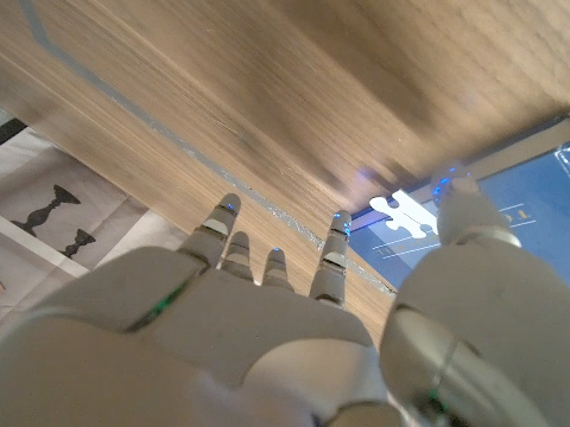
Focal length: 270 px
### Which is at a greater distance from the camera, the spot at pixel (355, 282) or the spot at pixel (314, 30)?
the spot at pixel (355, 282)

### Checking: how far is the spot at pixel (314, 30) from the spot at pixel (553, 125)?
about 124 millimeters

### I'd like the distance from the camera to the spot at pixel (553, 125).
about 107 millimeters

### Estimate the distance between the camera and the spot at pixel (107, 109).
about 324 millimeters

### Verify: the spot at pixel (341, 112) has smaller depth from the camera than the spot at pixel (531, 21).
no

